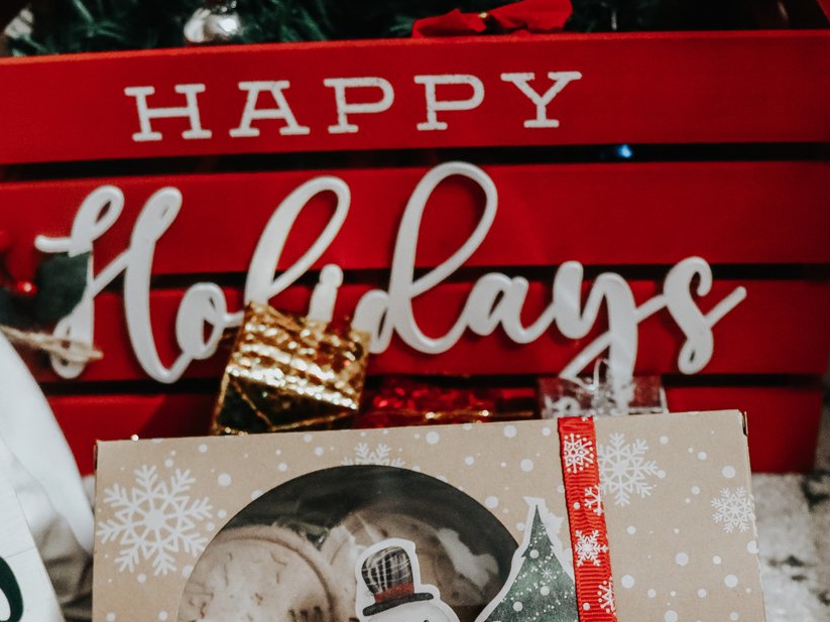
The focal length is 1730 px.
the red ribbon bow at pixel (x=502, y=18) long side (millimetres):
71
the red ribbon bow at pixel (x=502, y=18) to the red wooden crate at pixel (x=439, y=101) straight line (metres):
0.051
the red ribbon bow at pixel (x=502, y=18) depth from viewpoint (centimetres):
76.7
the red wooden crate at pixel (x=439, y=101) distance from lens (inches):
29.6
